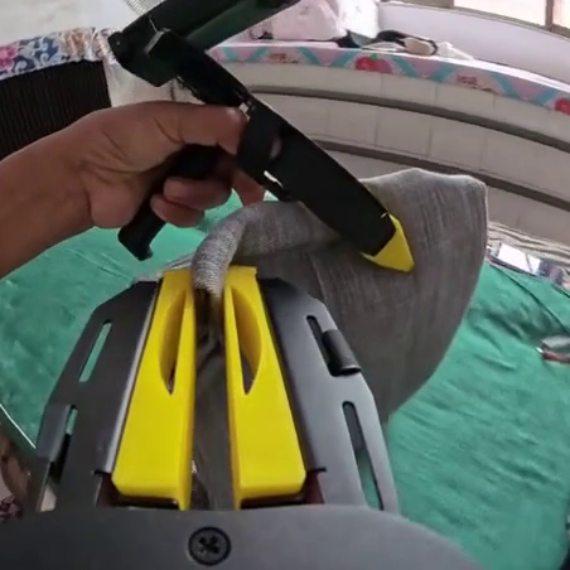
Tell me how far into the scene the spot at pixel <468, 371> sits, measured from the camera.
54.5 cm
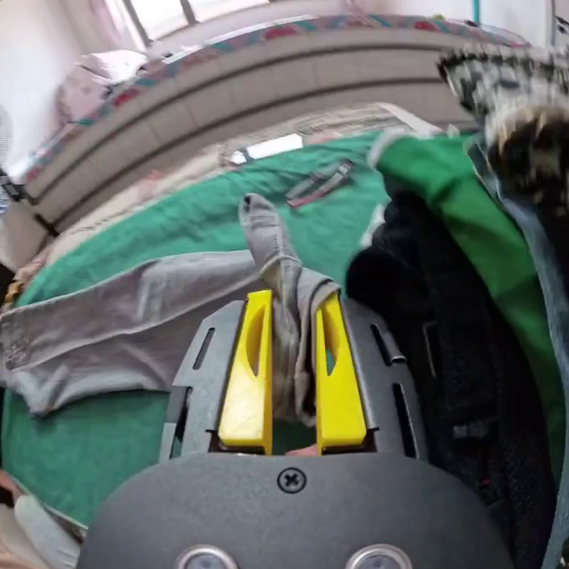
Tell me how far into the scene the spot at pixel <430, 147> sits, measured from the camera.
14.8 cm
